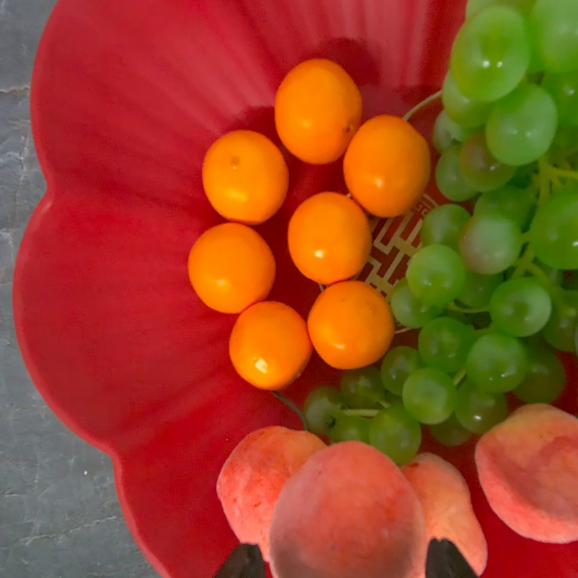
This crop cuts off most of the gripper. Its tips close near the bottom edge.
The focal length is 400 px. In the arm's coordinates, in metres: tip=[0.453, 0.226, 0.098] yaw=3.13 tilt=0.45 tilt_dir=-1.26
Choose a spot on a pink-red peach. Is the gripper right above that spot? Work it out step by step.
Pink-red peach: pixel (269, 455)
Going straight down, the gripper lands at: (338, 563)
Gap right in the image ≈ -0.028 m
Gap up in the image ≈ 0.011 m
Image right, in the arm's axes = (cos(yaw), sin(yaw)) = (cos(3.13), sin(3.13)) = (-1.000, 0.012)
Image up, in the arm's axes = (-sin(yaw), cos(yaw)) = (-0.012, -1.000)
Move = gap right · image right + gap up · image up = -0.028 · (-1.000, 0.012) + 0.011 · (-0.012, -1.000) = (0.028, -0.011) m
Goal = tip + move = (0.453, 0.226) + (0.028, -0.011) = (0.481, 0.215) m
Length of the move = √(0.028² + (-0.011)²) = 0.030 m
Lined up (within 0.02 m)? 0.030 ≥ 0.02, so no
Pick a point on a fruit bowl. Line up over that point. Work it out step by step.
Fruit bowl: pixel (166, 60)
Going straight down, the gripper lands at: (338, 563)
Gap right in the image ≈ -0.068 m
Gap up in the image ≈ 0.137 m
Image right, in the arm's axes = (cos(yaw), sin(yaw)) = (cos(3.13), sin(3.13)) = (-1.000, 0.012)
Image up, in the arm's axes = (-sin(yaw), cos(yaw)) = (-0.012, -1.000)
Move = gap right · image right + gap up · image up = -0.068 · (-1.000, 0.012) + 0.137 · (-0.012, -1.000) = (0.066, -0.138) m
Goal = tip + move = (0.453, 0.226) + (0.066, -0.138) = (0.519, 0.088) m
Length of the move = √(0.066² + (-0.138)²) = 0.153 m
Lined up before the move (within 0.02 m)? 0.153 ≥ 0.02, so no
